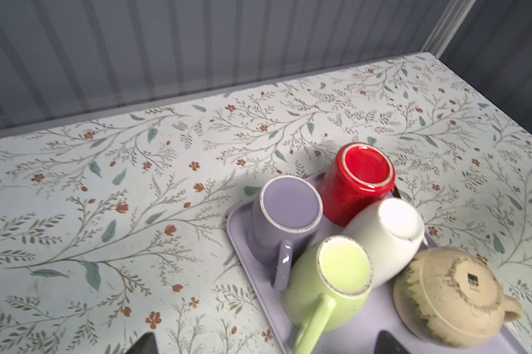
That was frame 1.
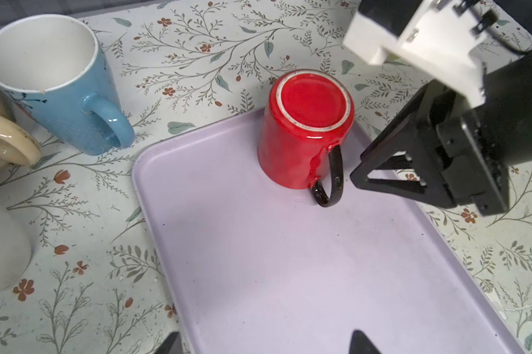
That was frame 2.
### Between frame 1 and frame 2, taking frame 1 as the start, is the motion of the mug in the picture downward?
no

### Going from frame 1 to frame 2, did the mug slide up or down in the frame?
up

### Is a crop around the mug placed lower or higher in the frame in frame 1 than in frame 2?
lower

